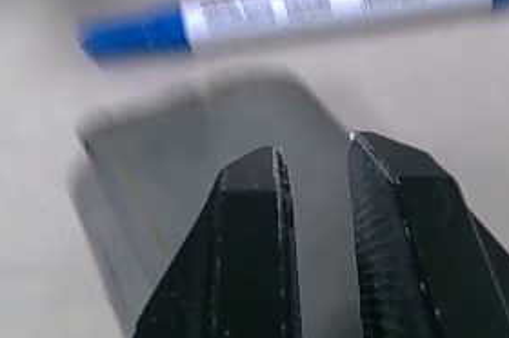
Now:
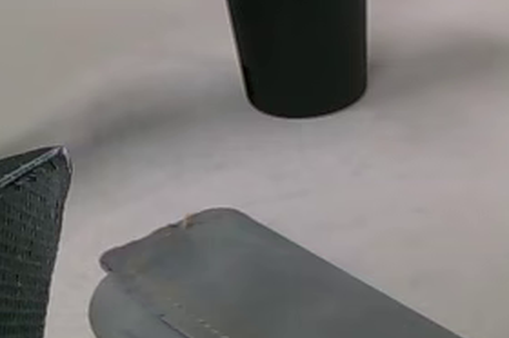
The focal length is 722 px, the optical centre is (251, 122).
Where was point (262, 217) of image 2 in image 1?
[339, 67]
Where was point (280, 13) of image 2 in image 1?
out of view
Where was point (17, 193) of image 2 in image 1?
on the gripper
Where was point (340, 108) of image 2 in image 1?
out of view
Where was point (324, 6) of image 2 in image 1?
out of view
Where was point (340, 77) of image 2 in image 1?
out of view
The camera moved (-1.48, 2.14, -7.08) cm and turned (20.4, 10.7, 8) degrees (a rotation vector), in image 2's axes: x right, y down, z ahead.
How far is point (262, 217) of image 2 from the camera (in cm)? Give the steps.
Same point in image 1: (339, 67)
Lens distortion: small
With the camera's turn undone = (339, 67) rotated by (-20.4, -10.7, -8) degrees = (213, 327)
Disparity in y = 327 - 217 = 110 px
Pixels from centre = 327 - 122 = 205 px
Depth = (focal length · move down - pixels from centre · move ahead) / disparity = (722 · 2.14 - 205 · (-7.08)) / 110 = (1545.08 - (-1451.4)) / 110 = 2996.48 / 110 = 27.2 cm
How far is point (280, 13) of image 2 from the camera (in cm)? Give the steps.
Same point in image 1: out of view, so can't triangulate
Depth by eye ≈ 32.5 cm
